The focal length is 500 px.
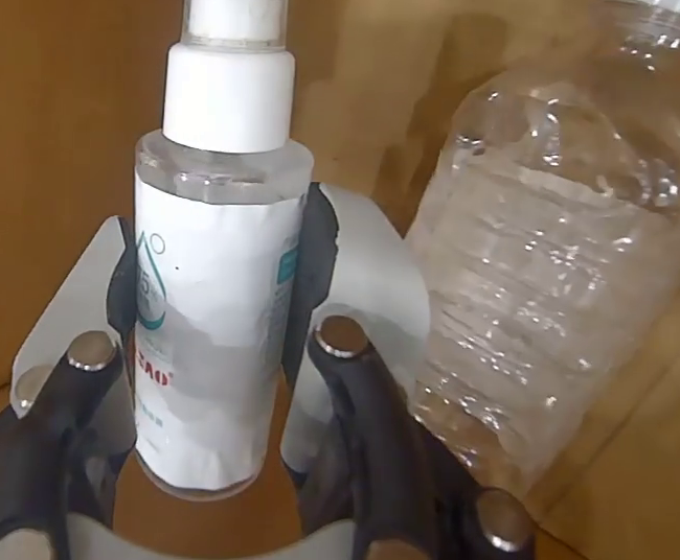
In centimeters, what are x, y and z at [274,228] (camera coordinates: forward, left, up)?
(10.1, 1.4, 1.1)

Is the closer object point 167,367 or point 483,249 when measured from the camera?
point 167,367

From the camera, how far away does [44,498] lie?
0.196 ft

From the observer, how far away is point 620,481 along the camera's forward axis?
0.19 meters

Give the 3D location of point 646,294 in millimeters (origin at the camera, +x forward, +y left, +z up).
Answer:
(142, -75, -3)

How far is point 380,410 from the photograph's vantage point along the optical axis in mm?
81

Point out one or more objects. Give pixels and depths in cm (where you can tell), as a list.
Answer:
- spray bottle (227, 100): 8.9 cm
- water bottle (563, 239)

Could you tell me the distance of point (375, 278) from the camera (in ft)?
0.33

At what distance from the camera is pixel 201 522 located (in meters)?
0.15

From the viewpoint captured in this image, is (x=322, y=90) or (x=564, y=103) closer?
(x=564, y=103)

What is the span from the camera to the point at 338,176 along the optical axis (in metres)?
0.20

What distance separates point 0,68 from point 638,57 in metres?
0.16

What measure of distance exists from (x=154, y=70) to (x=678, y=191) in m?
0.16

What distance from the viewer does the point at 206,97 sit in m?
0.09

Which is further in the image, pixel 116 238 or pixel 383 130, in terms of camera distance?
pixel 383 130

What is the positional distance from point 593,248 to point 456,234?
0.03 metres

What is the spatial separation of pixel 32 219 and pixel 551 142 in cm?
15.3

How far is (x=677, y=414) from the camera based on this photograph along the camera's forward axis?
0.572 feet
